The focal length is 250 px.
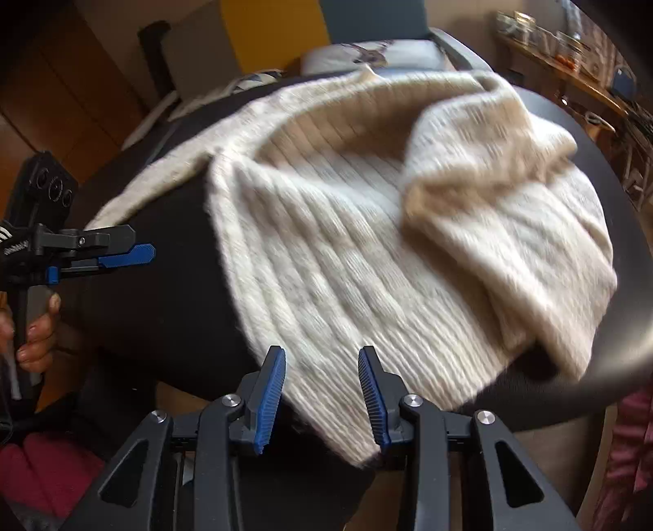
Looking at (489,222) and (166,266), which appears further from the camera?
(166,266)

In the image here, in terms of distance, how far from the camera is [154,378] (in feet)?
0.554

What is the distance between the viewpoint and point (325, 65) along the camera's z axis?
0.556m

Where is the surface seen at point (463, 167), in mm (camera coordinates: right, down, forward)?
(94, -75, 136)

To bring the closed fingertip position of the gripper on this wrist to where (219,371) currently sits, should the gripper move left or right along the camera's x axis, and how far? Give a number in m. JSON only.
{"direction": "left", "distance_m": 0.072}

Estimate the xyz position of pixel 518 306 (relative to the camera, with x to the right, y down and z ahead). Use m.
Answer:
(0.117, 0.015, 0.115)

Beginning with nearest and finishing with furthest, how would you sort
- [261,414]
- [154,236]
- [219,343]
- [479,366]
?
1. [261,414]
2. [479,366]
3. [219,343]
4. [154,236]

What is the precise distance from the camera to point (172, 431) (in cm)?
5.8

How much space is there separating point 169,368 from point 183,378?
0.020m

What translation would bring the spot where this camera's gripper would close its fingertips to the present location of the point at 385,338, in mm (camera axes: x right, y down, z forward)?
(36, -3, 11)

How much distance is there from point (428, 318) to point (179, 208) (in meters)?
0.275

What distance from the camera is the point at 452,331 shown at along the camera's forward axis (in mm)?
133

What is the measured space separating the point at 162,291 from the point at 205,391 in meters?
0.110

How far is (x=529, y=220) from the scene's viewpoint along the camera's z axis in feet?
0.445

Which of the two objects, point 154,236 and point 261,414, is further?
point 154,236

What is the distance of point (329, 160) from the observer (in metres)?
0.220

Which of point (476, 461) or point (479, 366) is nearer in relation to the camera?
point (476, 461)

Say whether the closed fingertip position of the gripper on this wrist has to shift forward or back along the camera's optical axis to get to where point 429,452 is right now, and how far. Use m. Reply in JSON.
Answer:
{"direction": "back", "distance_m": 0.079}

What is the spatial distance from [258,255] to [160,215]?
0.600 feet

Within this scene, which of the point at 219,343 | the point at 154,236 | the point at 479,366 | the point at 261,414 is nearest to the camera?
the point at 261,414

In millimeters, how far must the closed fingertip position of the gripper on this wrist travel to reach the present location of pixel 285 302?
49

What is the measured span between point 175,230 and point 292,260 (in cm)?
15.7

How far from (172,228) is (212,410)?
0.237 metres

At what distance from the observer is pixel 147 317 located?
19.7 cm

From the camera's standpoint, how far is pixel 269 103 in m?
0.305

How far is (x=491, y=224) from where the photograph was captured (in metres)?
0.140

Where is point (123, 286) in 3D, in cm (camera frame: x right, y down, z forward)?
(-22.9, 0.7, 22.7)
